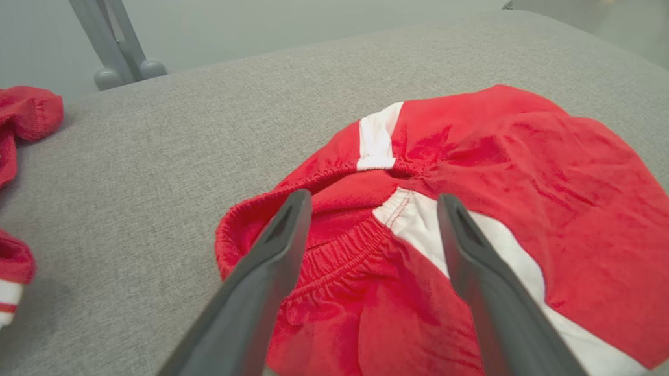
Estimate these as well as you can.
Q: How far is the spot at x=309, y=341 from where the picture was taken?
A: About 5.1 in
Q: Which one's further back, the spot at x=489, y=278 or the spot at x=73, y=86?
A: The spot at x=73, y=86
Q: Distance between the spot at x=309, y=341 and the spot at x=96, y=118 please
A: About 10.1 in
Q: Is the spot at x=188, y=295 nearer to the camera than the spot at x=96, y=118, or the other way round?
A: The spot at x=188, y=295
